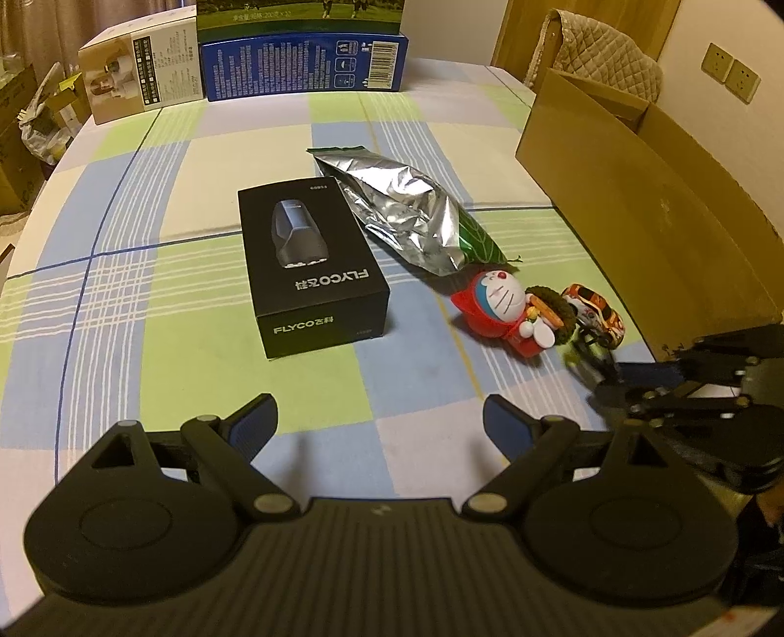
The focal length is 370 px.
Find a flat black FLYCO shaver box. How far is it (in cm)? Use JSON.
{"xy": [308, 264], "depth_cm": 21.5}
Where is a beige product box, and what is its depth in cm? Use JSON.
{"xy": [141, 83], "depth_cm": 34.8}
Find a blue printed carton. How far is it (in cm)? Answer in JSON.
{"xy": [304, 63], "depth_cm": 40.0}
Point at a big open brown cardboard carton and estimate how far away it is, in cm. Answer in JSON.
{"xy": [636, 206], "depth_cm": 24.7}
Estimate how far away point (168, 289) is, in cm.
24.1
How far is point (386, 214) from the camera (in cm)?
27.9
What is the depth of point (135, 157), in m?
0.33
